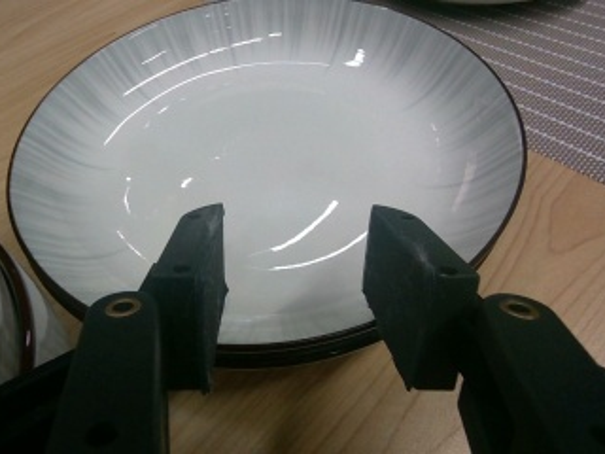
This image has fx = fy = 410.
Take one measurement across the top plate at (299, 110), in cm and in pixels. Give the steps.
Actual size: about 16.5 cm
Opposite edges: (10, 181), (520, 181)
Size in pixels = 520 - 10 = 510 px
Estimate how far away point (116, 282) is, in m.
0.133
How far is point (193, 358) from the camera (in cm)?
7.5
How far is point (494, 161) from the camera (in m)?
0.136
